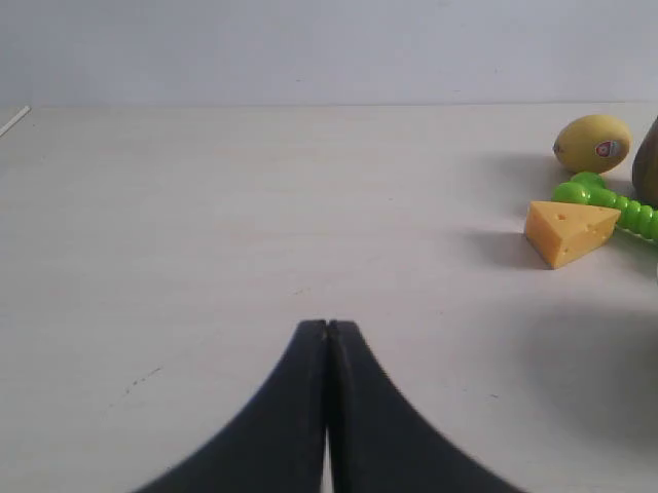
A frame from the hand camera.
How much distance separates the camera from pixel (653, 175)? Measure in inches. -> 16.7 in
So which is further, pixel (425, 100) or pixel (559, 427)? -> Pixel (425, 100)
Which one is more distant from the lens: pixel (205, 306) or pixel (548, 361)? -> Pixel (205, 306)
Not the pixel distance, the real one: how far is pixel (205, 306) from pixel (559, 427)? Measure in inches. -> 9.5 in
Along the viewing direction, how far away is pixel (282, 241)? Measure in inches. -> 17.0 in
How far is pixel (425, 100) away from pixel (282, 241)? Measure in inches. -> 13.3 in
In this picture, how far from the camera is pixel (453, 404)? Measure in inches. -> 11.7 in
